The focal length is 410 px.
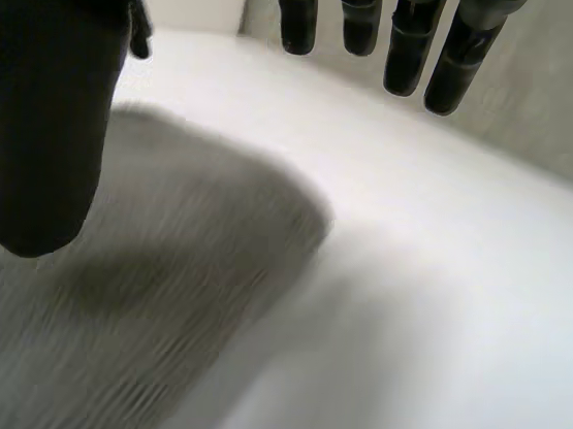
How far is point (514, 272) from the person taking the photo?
0.390m

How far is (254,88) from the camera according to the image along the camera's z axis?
2.072ft

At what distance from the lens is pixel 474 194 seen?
0.495m

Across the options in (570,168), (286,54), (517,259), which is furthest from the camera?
(286,54)

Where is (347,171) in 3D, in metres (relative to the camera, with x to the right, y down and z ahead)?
(0.070, -0.050, 0.470)

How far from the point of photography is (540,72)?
566mm

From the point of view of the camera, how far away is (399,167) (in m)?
0.511

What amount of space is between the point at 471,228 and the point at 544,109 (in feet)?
0.900

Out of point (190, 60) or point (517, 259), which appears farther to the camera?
point (190, 60)

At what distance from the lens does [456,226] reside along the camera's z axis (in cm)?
43.1

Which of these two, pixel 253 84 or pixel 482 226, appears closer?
pixel 482 226

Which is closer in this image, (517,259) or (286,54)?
(517,259)

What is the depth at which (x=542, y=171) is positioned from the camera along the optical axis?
0.594 meters

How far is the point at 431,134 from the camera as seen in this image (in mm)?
630

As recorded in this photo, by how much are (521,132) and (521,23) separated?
0.154m

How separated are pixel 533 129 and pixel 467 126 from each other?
94mm

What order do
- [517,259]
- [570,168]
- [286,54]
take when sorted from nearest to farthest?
[517,259] < [570,168] < [286,54]

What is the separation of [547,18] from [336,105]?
311 mm

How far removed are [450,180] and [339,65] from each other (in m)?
0.383

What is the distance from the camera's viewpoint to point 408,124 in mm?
646

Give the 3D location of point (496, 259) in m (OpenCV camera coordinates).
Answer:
(0.206, 0.044, 0.402)

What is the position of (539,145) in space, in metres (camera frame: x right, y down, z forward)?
(0.368, -0.100, 0.589)

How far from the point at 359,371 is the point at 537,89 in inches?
20.71
